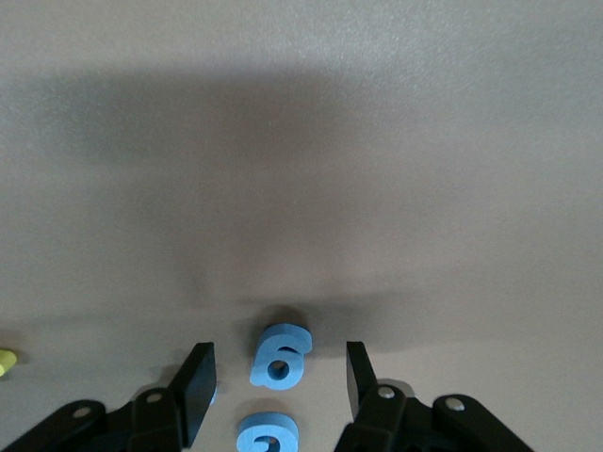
**Question:** Estimate, in the real 3D scene, the distance from pixel (238,114) to pixel (415,217).
A. 0.03 meters B. 0.13 meters C. 0.05 meters D. 0.08 meters
**Answer:** D

**Question:** Say whether pixel (298,276) is located less than 0.08 meters from the camera that shot this.
A. No B. Yes
**Answer:** A

**Question:** So how far away from us is pixel (149,345) in this picture?
A. 0.17 meters B. 0.08 meters
**Answer:** A

